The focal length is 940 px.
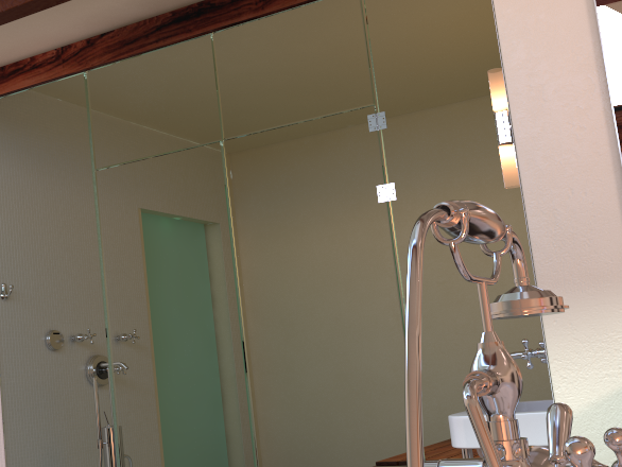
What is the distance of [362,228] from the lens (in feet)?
11.8

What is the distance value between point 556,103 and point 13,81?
3001mm

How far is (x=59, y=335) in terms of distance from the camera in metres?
4.20

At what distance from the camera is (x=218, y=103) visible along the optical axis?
156 inches

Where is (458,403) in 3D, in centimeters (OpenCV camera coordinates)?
(52, 61, 339)

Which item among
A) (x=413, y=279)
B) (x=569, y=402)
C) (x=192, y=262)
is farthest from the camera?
(x=192, y=262)

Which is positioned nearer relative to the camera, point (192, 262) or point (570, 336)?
point (570, 336)

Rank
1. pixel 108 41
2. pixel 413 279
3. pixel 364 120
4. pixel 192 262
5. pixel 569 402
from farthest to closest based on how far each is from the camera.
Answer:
1. pixel 108 41
2. pixel 192 262
3. pixel 364 120
4. pixel 569 402
5. pixel 413 279

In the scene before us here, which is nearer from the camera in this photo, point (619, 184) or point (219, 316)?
point (619, 184)

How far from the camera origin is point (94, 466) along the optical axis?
13.3 feet

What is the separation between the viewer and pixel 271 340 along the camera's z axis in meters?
3.73

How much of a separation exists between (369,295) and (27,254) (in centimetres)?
174

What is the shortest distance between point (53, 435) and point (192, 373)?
2.68 feet

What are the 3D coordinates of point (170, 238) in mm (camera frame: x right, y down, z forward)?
(-601, 20, 3990)

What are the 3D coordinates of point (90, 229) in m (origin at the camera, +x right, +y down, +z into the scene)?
(-0.99, -0.02, 4.19)

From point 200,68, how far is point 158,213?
2.12 ft

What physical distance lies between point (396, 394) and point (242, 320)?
710 millimetres

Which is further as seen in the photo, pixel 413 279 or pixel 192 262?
pixel 192 262

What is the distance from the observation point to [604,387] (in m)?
2.18

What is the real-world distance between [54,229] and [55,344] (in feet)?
1.74

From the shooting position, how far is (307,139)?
12.3ft

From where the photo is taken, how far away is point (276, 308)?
373cm

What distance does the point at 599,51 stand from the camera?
2274 mm
